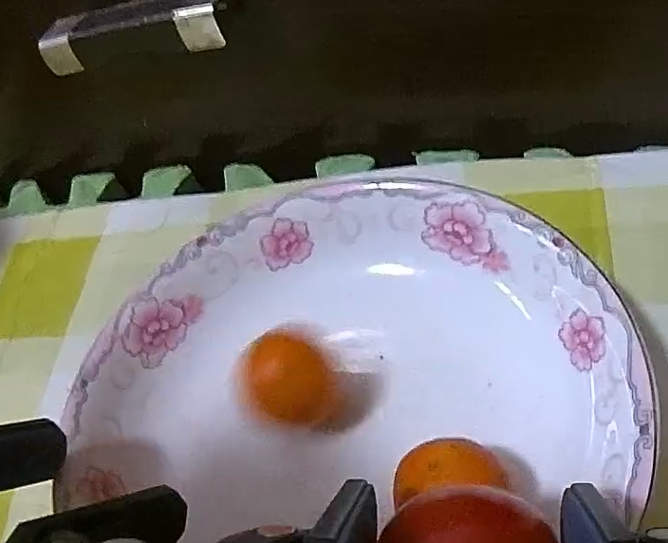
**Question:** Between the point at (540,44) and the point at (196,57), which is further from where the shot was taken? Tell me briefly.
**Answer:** The point at (196,57) is the farther one.

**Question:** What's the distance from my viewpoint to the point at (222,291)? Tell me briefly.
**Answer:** The depth is 25.5 centimeters.

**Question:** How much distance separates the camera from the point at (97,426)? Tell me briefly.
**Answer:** It's roughly 22.3 centimeters from the lens.

